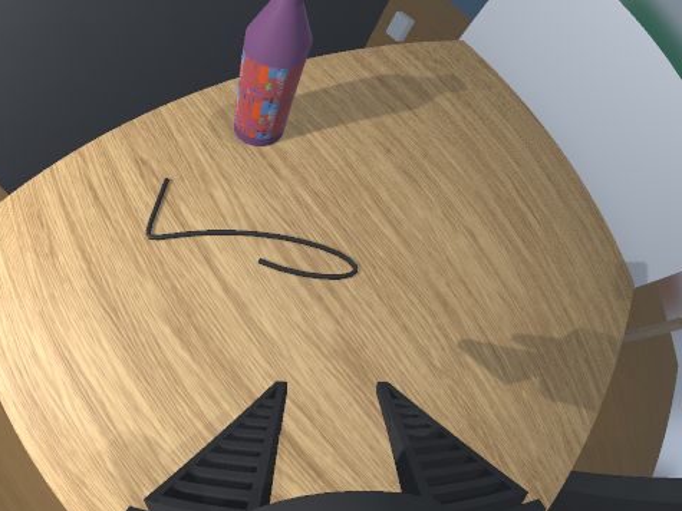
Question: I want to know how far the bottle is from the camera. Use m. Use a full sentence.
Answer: The distance between the lens and the bottle is 0.261 m.

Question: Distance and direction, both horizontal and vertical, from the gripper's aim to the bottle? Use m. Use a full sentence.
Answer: To aim the arm at the bottle, jog it 0.052 m left and 0.222 m up.

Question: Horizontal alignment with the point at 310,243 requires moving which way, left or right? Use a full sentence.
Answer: To reach the point at 310,243, the hand has to go left.

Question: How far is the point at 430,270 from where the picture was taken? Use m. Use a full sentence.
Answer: In camera coordinates, the point at 430,270 has a depth of 0.388 m.

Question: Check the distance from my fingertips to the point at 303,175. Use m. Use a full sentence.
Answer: Measured at the fingertips, my distance to the point at 303,175 is 0.285 m.

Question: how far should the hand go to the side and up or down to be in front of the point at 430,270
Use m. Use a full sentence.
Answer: The lateral and vertical move bringing the gripper in line with the point at 430,270 is 0.134 m right and 0.012 m up.

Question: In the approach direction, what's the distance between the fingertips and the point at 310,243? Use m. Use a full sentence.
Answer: Depth-wise, along the approach, the point at 310,243 lies in front of the fingers by 0.207 m.

